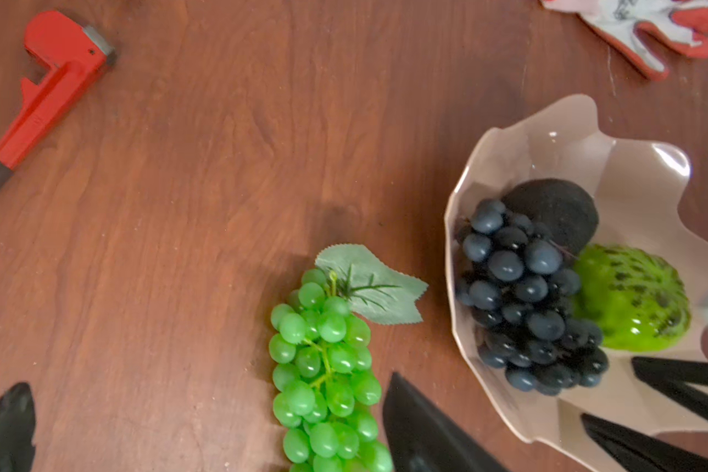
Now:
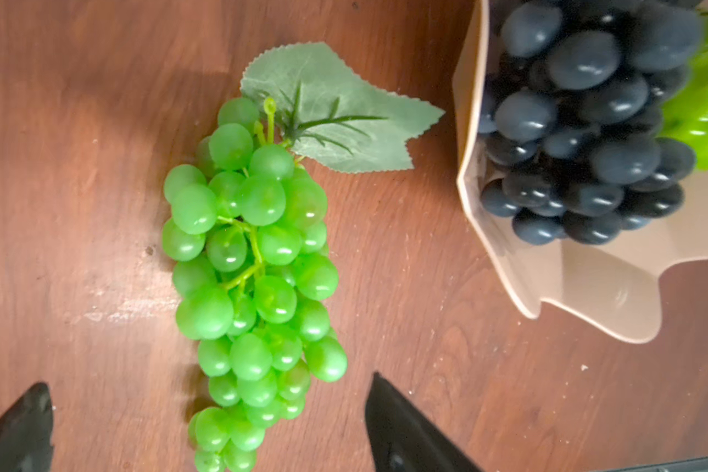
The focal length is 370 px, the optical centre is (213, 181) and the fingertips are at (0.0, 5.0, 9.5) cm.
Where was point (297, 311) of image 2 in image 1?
[355, 412]
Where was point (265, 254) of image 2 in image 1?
[333, 364]
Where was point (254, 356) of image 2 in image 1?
[327, 438]
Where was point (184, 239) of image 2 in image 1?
[284, 347]
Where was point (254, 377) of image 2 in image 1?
[327, 454]
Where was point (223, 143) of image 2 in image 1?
[307, 293]
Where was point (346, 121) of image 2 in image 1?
[379, 288]
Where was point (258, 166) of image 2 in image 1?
[328, 308]
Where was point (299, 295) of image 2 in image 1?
[356, 400]
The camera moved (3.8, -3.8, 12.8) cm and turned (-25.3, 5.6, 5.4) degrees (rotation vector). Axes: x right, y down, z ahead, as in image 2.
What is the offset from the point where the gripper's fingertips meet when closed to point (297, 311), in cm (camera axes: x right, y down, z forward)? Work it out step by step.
In image 1: (355, 412)
Lens distortion: small, but non-square pixels can throw off triangulation
Estimated depth: about 16.8 cm
Right of the camera: about 3.9 cm
Down from the camera: about 5.5 cm
Offset = (right, down, depth) - fingertips = (3.9, 5.5, 16.8) - (0.0, 5.0, 9.5) = (3.9, 0.5, 7.3) cm
Is that point where the fingertips would close? no
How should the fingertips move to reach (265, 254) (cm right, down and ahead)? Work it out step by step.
In image 1: (333, 364)
Lens distortion: small, but non-square pixels can throw off triangulation
Estimated depth: about 15.1 cm
Right of the camera: about 2.1 cm
Down from the camera: about 2.8 cm
Offset = (right, down, depth) - fingertips = (2.1, 2.8, 15.1) - (0.0, 5.0, 9.5) = (2.1, -2.2, 5.6) cm
Is that point where the fingertips would close? no
